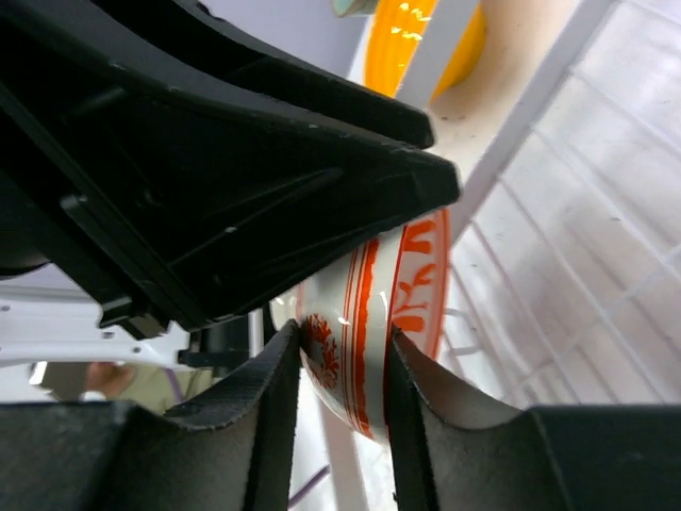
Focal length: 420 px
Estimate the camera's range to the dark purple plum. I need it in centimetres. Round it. I can't spot any dark purple plum.
